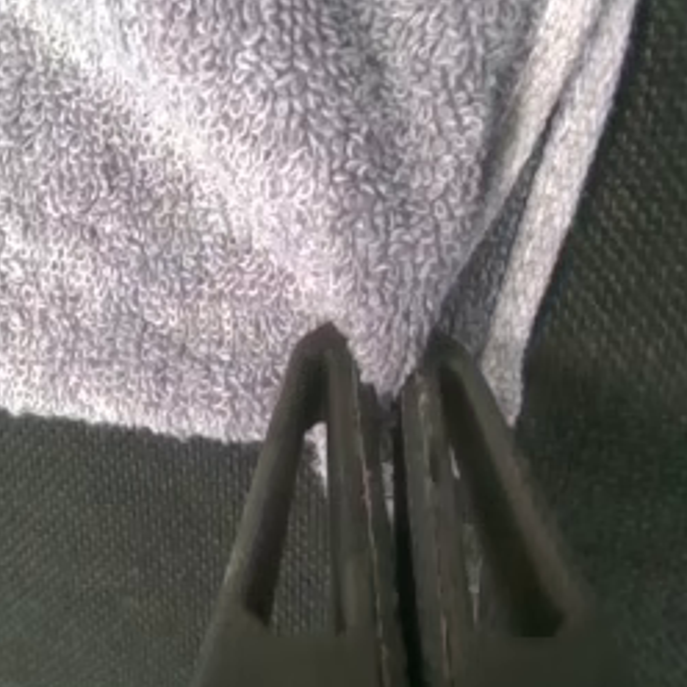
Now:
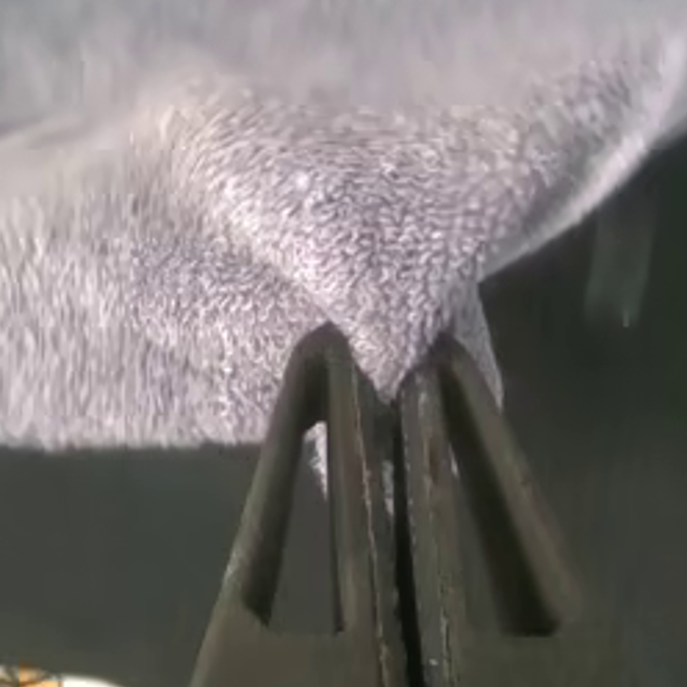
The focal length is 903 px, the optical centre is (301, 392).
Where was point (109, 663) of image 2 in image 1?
out of view
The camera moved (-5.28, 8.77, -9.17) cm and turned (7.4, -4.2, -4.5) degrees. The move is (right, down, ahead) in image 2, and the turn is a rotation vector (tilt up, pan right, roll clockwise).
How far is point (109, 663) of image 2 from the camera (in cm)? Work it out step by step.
Same point in image 1: out of view, so can't triangulate
Depth ≈ 32.2 cm
